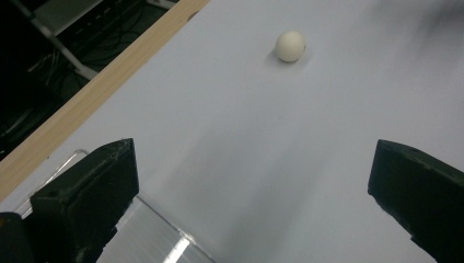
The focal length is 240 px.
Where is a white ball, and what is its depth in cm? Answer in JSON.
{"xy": [290, 44], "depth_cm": 30.6}
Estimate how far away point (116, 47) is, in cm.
157.6
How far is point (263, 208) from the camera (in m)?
0.24
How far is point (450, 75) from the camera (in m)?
0.28
